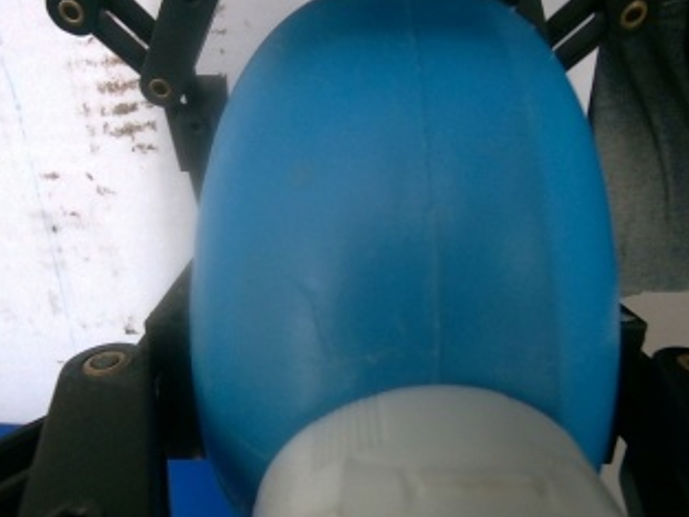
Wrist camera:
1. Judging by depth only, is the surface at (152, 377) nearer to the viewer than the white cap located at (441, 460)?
no
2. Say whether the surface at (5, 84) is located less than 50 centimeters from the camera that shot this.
yes
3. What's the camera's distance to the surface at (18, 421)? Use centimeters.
32.2
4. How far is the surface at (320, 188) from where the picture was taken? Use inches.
2.7
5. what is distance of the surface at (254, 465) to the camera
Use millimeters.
71
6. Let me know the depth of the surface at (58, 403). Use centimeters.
6.6
